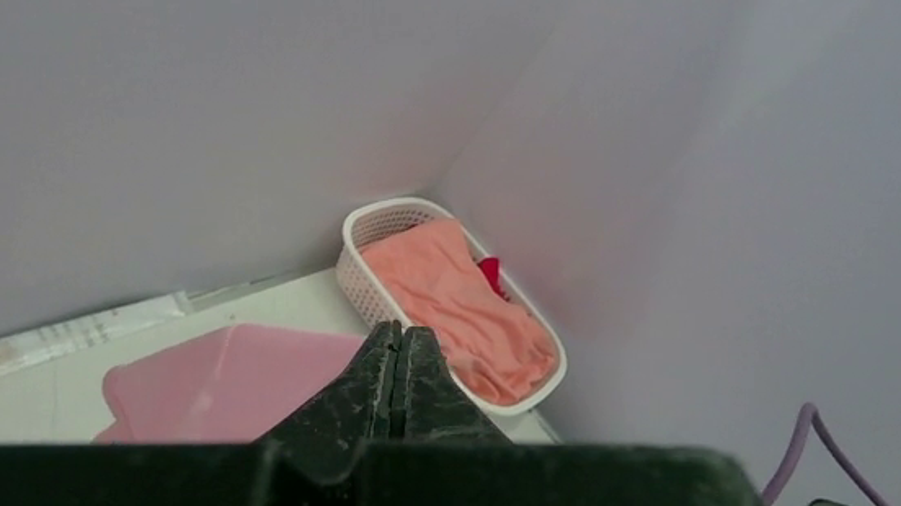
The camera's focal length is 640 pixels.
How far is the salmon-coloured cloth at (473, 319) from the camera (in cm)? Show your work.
Actual size ≈ 28.9 cm
Edges: (403, 232), (531, 391)
Size in the image = sqrt((531 - 403)^2 + (391 - 232)^2) = 204 px
Depth = focal length * actual size / size in the image = 640 * 28.9 / 204 = 90.7 cm
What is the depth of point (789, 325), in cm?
76.5
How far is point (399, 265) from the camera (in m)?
0.911
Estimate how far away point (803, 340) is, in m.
0.759
